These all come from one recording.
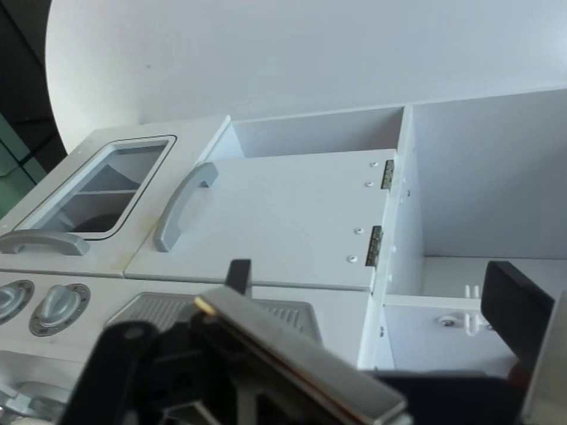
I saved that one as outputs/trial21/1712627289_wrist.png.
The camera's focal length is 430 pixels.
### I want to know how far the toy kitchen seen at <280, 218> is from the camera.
The depth is 0.417 meters.

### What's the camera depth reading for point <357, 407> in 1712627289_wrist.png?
0.071 meters.

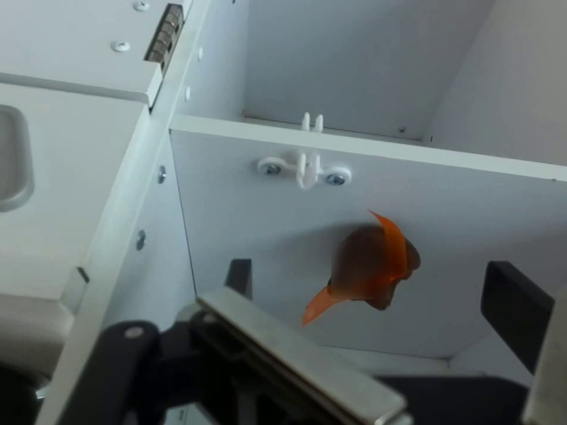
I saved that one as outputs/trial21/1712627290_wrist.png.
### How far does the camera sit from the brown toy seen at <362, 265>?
Roughly 0.226 meters.

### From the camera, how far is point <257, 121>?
0.571 meters.

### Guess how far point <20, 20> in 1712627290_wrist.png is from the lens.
Roughly 0.197 meters.

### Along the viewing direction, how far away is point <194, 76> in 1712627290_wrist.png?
I'd say 0.221 meters.

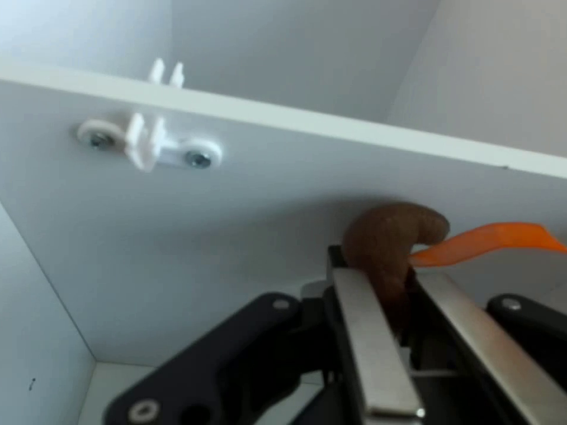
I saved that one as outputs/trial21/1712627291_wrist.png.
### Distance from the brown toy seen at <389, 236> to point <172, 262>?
Around 0.105 meters.

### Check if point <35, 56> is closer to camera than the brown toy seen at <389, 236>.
No.

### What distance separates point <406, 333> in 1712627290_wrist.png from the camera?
Estimated at 0.362 meters.

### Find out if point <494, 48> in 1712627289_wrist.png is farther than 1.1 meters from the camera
No.

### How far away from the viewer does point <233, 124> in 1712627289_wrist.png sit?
0.635 meters from the camera.

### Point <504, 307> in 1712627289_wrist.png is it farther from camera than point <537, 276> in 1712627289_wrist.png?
No.

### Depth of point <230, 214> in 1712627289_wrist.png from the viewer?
Depth: 0.444 meters.

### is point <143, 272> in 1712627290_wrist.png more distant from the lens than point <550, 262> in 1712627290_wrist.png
No.

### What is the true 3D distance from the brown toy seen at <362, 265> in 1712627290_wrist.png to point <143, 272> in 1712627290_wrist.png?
~0.110 meters

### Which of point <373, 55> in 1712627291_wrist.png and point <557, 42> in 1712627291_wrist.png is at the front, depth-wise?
point <557, 42> in 1712627291_wrist.png

